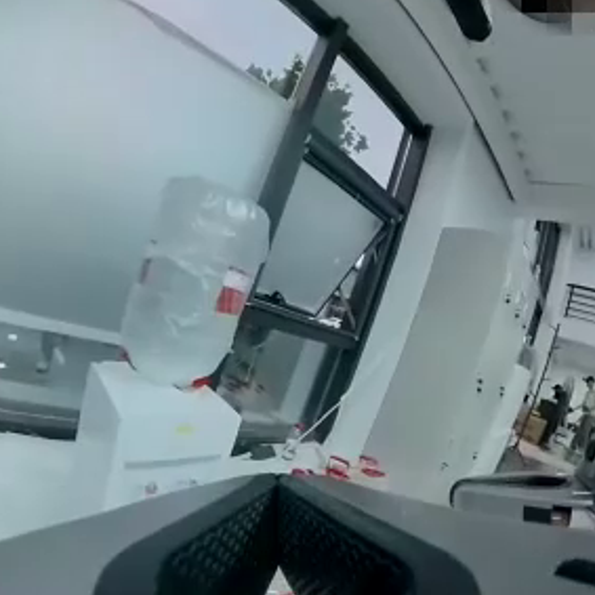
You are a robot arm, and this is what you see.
the bottle at (211,236) estimated length (inches):
17.3
the bottle at (211,236)_width (inches):
9.3
the bottle at (211,236) depth from viewpoint (inches):
24.8
